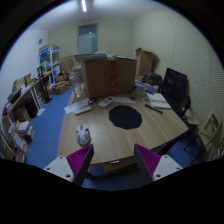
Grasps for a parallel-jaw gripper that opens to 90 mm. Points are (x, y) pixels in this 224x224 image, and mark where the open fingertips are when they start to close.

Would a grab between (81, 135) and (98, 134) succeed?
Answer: No

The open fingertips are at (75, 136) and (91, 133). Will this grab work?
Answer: Yes

